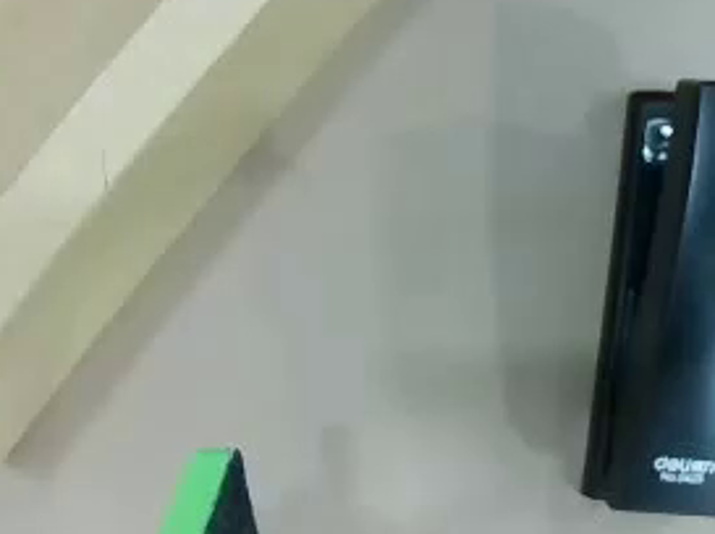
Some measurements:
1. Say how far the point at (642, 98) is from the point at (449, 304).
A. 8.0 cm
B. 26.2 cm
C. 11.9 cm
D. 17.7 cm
A
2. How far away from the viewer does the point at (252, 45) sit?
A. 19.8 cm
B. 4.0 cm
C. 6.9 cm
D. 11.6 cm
A
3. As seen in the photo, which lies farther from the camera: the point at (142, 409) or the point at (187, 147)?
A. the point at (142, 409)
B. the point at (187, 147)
A
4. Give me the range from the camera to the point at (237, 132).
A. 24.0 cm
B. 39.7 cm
A
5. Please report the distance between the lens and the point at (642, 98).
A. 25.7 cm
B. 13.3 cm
A
